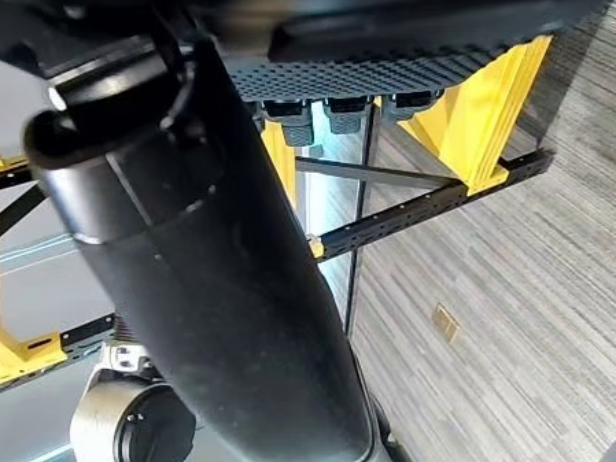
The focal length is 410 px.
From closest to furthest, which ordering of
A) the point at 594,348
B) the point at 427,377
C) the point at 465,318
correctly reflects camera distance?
the point at 594,348, the point at 465,318, the point at 427,377

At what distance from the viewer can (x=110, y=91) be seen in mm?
51

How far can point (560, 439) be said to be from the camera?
1.020 m

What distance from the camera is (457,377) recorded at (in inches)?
52.11

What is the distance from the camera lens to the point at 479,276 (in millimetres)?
1097

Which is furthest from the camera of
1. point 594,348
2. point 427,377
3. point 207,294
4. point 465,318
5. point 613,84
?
point 427,377

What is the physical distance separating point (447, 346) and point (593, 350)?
19.07 inches

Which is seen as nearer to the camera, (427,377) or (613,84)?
(613,84)

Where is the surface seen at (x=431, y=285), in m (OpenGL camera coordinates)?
(0.384, -0.170, -1.293)

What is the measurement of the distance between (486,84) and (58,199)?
0.723 metres

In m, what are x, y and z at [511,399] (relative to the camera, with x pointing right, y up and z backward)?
(0.558, -0.464, -1.138)

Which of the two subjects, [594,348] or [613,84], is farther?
[594,348]

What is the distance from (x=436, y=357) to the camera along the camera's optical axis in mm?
1391

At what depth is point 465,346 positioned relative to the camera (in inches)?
48.73

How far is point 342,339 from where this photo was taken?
8.1 centimetres

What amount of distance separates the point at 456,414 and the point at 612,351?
0.691m

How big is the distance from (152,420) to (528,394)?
41.92 inches

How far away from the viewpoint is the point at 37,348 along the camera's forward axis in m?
0.546

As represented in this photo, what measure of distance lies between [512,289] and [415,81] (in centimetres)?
106.3

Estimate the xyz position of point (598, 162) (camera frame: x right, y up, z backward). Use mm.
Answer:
(520, 122, -759)

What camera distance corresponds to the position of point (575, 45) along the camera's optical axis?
2.437 ft

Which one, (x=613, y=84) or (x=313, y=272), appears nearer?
(x=313, y=272)

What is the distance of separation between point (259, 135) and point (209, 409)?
48 mm
